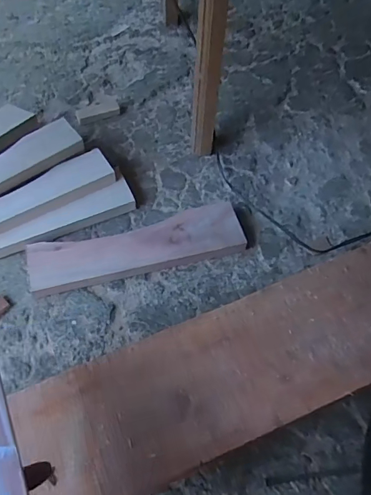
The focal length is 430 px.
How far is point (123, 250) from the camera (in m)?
0.644
